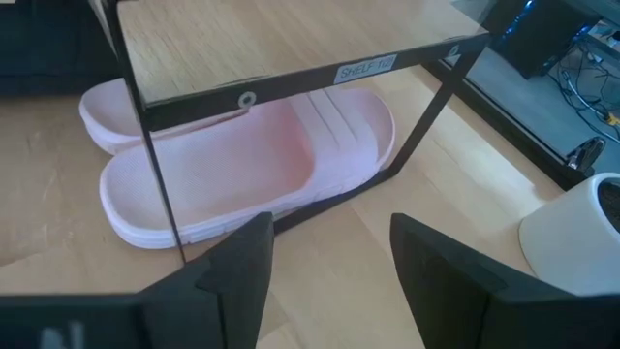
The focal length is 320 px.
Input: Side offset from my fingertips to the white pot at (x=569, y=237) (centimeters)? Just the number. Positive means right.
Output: +19.5
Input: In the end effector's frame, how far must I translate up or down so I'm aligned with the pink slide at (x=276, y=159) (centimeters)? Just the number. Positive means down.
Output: +2.3
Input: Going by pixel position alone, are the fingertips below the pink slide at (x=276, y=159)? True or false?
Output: true
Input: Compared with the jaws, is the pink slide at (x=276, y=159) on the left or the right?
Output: left
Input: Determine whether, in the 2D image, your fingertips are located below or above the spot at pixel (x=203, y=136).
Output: below
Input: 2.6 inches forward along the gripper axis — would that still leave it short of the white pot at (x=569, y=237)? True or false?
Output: true
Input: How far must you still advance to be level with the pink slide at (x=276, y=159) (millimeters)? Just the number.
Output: 150
